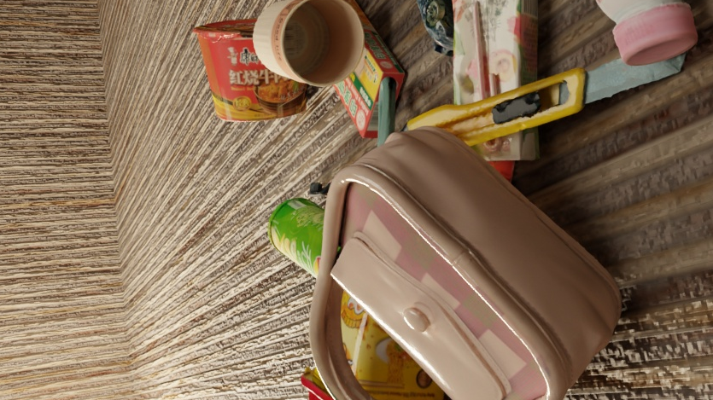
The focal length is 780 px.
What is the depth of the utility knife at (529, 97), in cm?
49.7
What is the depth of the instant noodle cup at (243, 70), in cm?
93.4
